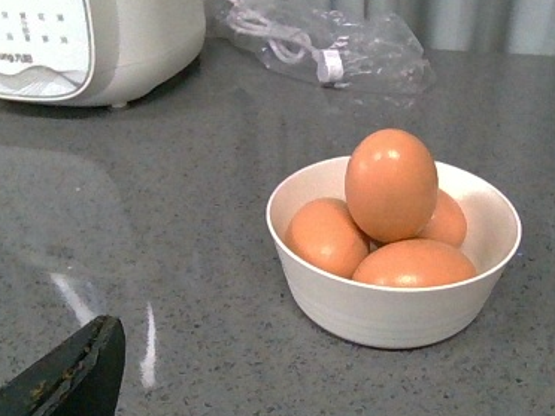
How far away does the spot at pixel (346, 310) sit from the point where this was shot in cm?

~24.7 cm

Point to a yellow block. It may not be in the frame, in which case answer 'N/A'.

N/A

